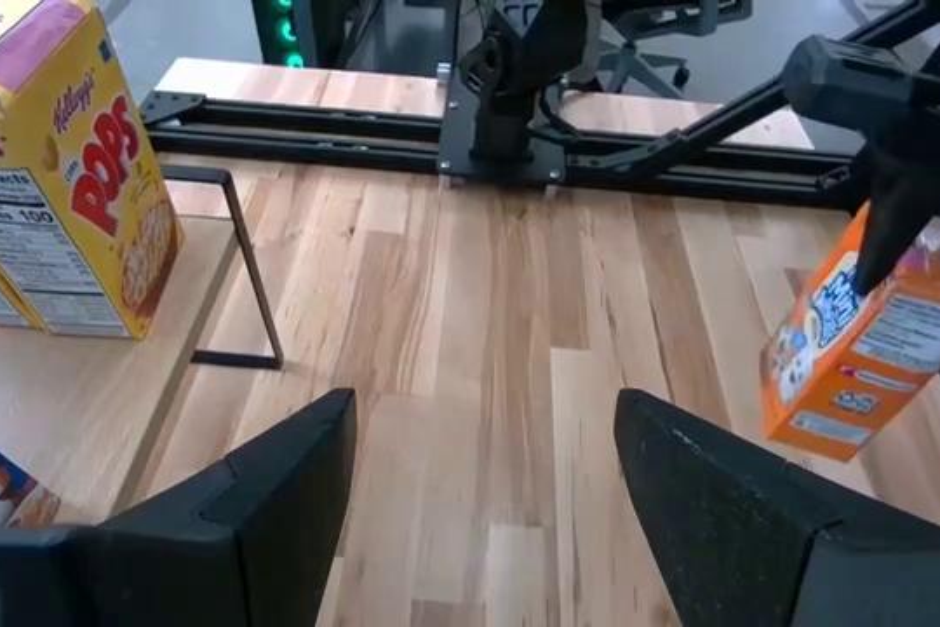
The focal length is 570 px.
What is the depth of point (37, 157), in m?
0.185
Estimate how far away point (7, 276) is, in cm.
22.6
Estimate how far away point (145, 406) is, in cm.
24.0
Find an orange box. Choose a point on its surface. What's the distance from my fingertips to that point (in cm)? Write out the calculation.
Where the fingertips would meet: pixel (494, 416), depth ≈ 11.0 cm
Orange box: pixel (859, 349), depth ≈ 26.2 cm
Forward = object depth - fingertip depth = 26.2 - 11.0 = 15.2 cm
Right of the fingertips ≈ 18.6 cm
Down from the fingertips ≈ -0.4 cm
Distance = sqrt(forward^2 + right^2 + down^2) = sqrt(15.2^2 + 18.6^2 + (-0.4)^2) = 24.0 cm
